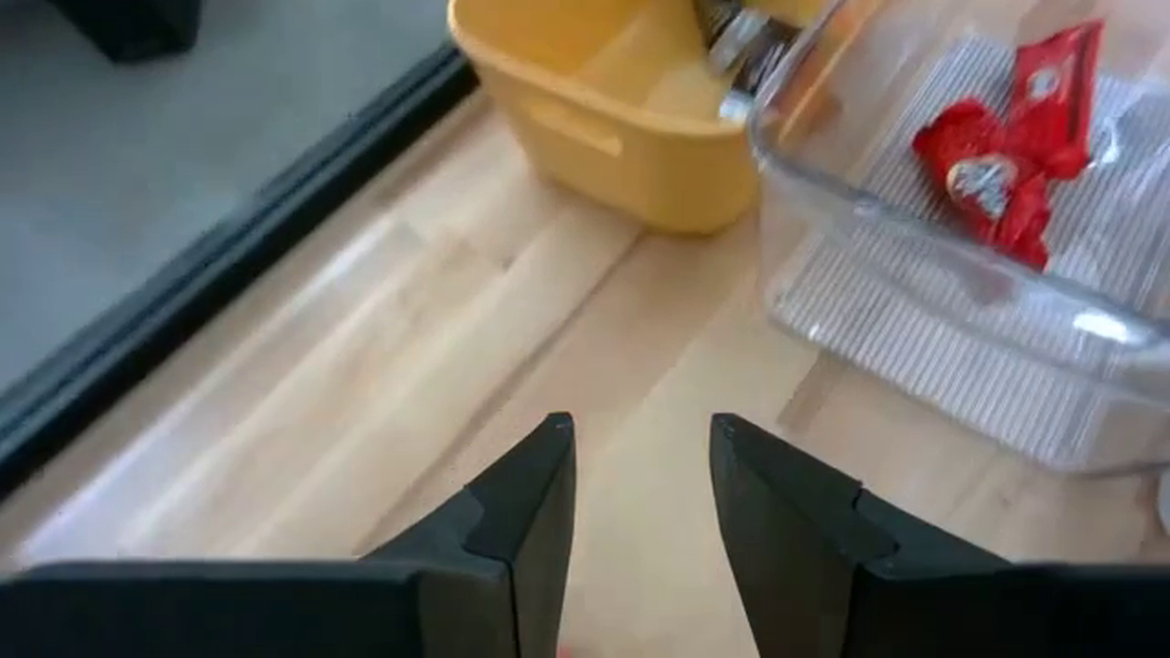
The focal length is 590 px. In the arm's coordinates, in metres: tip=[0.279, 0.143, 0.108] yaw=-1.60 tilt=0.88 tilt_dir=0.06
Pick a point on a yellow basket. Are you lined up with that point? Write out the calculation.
Yellow basket: at (624, 121)
Where the gripper would land if lowered vertically: (655, 551)
Error right in the image ≈ -0.003 m
Error up in the image ≈ 0.123 m
Image right, in the arm's axes = (cos(yaw), sin(yaw)) = (cos(-1.60), sin(-1.60)) = (-0.029, -1.000)
Image up, in the arm's axes = (-sin(yaw), cos(yaw)) = (1.000, -0.029)
Move = error right × image right + error up × image up = -0.003 × (-0.029, -1.000) + 0.123 × (1.000, -0.029) = (0.123, -0.001) m
New position = tip + move = (0.279, 0.143) + (0.123, -0.001) = (0.402, 0.142) m
Distance to move = √(0.123² + (-0.001)²) = 0.123 m
Lined up (within 0.02 m)? 0.123 ≥ 0.02, so no
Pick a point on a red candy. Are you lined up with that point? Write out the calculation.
Red candy: at (1050, 108)
Where the gripper would land if lowered vertically: (655, 551)
Error right in the image ≈ 0.175 m
Error up in the image ≈ 0.168 m
Image right, in the arm's axes = (cos(yaw), sin(yaw)) = (cos(-1.60), sin(-1.60)) = (-0.029, -1.000)
Image up, in the arm's axes = (-sin(yaw), cos(yaw)) = (1.000, -0.029)
Move = error right × image right + error up × image up = 0.175 × (-0.029, -1.000) + 0.168 × (1.000, -0.029) = (0.163, -0.180) m
New position = tip + move = (0.279, 0.143) + (0.163, -0.180) = (0.442, -0.037) m
Distance to move = √(0.163² + (-0.180)²) = 0.243 m
Lined up (within 0.02 m)? 0.243 ≥ 0.02, so no
